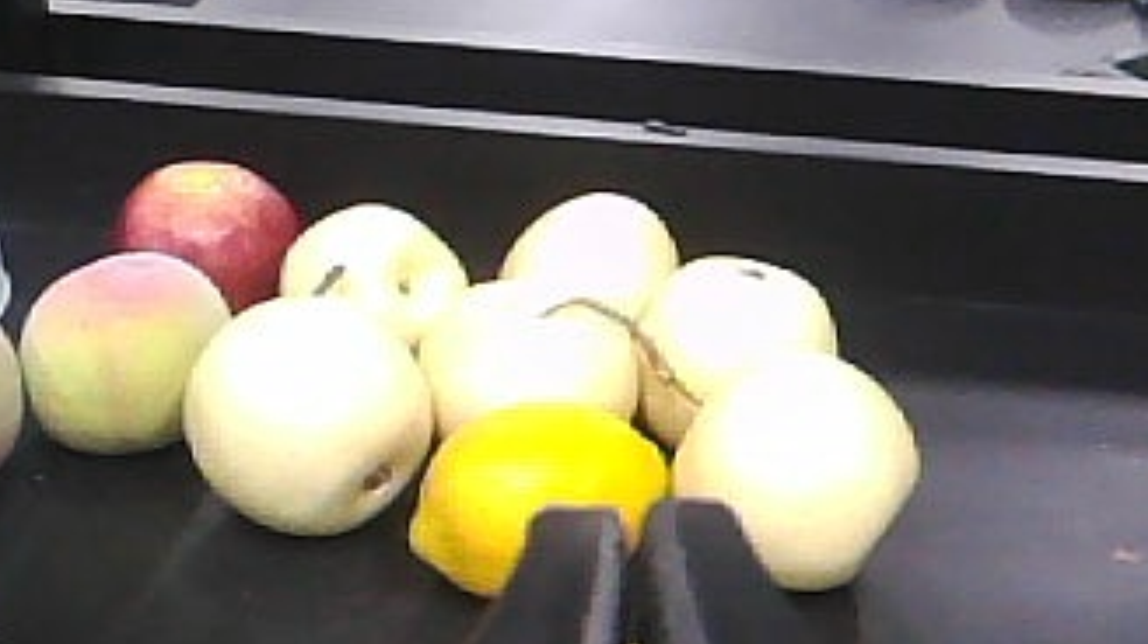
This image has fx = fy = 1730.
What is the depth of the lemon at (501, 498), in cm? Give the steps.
Real span ≈ 8.5 cm
Endpoints: (411, 535), (645, 440)
Span in pixels = sqrt((645 - 411)^2 + (535 - 440)^2) = 253 px
Distance = focal length * real span / span in pixels = 1730 * 8.5 / 253 = 58.1 cm
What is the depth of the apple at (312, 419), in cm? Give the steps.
Real span ≈ 8.4 cm
Endpoints: (223, 329), (391, 498)
Span in pixels = sqrt((391 - 223)^2 + (498 - 329)^2) = 238 px
Distance = focal length * real span / span in pixels = 1730 * 8.4 / 238 = 61.1 cm
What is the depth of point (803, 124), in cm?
92.0
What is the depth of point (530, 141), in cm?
81.9
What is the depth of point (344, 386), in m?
0.596
